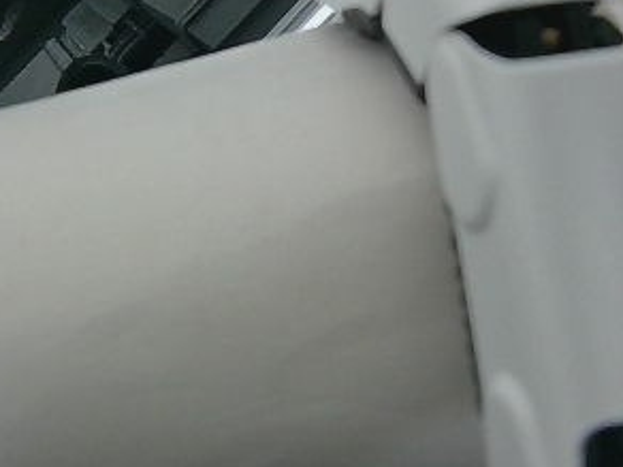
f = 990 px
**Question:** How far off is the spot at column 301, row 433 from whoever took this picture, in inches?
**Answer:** Around 4.7 inches

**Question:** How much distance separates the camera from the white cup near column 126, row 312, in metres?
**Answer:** Around 0.118 metres

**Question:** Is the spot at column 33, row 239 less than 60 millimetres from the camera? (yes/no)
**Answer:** No

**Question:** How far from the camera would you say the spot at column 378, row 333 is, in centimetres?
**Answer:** Around 11.5 centimetres

